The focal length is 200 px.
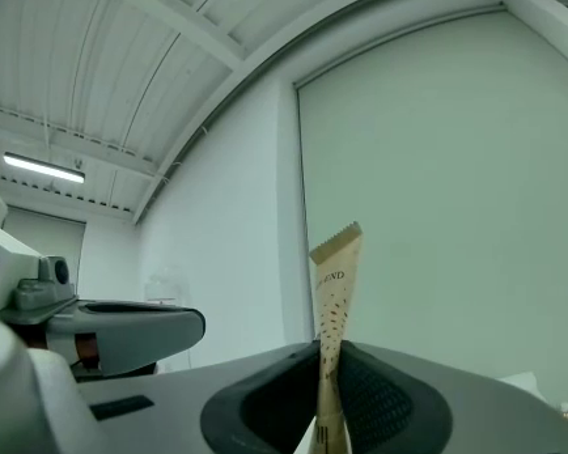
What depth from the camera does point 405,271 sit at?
54.5cm

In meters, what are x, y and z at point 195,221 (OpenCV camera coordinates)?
(-0.621, -0.041, 1.385)

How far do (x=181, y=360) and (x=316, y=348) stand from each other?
1449mm

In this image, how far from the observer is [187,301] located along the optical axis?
1250 millimetres

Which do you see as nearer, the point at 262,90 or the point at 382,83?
the point at 382,83

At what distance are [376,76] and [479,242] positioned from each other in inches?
37.37

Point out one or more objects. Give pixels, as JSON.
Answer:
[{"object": "tube", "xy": [331, 314]}]

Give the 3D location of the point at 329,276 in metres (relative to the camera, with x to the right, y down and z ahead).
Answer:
(0.026, 0.030, 0.114)

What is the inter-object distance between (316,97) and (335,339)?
4.352 feet

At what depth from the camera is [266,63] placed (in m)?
1.306

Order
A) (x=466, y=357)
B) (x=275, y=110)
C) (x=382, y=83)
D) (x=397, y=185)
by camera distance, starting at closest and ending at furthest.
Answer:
(x=466, y=357)
(x=397, y=185)
(x=382, y=83)
(x=275, y=110)

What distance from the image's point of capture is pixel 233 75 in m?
1.280

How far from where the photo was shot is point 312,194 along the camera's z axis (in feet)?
3.001

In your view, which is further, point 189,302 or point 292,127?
point 189,302

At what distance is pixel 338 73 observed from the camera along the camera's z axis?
40.41 inches

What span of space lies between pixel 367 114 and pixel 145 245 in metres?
3.069

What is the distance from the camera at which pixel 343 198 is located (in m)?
0.787

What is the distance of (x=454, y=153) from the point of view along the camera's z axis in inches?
19.85
